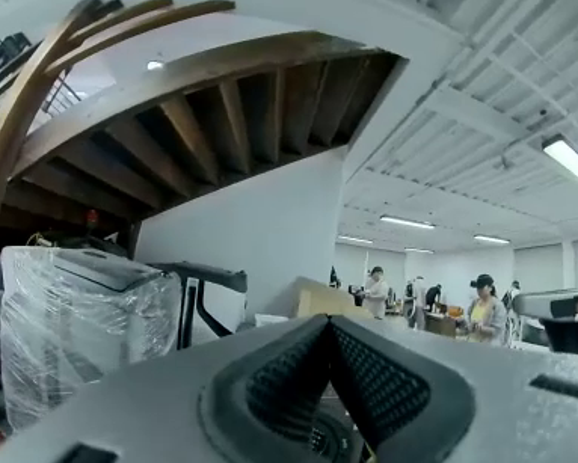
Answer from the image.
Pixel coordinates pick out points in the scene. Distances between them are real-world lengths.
What distance separates the point at 245,36 from the point at 252,156? Round it.
1.1m

camera to the point at 287,246 longer than camera to the point at 245,36?
yes

Estimate depth: the point at 322,183. Round it.
2.2m

Guess how far the point at 218,260 is from the lens. Round it.
2.0m

Find the depth of the point at 252,156. Round it.
1.9m

So how far is the point at 213,228 from the point at 322,183? Round it.
1.1m

How far is the point at 213,228 from me, looking through this camera? Round it.
2.0m

